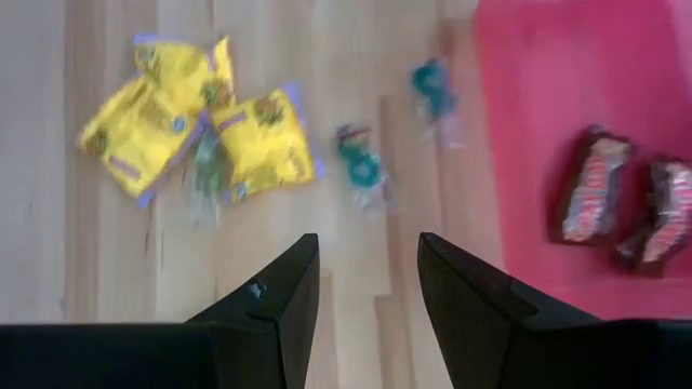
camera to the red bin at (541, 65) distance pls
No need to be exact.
284 mm.
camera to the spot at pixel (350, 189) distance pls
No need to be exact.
272 mm.
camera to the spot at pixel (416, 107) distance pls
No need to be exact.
280 mm.
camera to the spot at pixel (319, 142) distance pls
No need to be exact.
277 mm.
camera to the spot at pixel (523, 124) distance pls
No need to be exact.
279 mm.
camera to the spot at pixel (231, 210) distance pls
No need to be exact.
270 mm.
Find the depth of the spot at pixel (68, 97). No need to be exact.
281 mm.
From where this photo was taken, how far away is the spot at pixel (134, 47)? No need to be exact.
286 mm.
